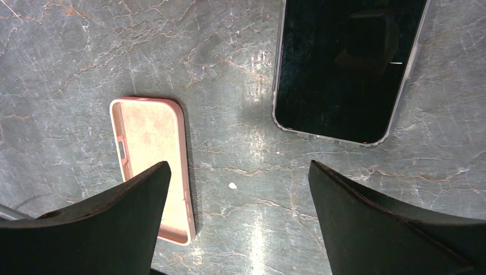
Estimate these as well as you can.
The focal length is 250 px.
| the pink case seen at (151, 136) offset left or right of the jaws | Left: 8 centimetres |
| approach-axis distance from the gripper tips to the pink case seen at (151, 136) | 7 centimetres |
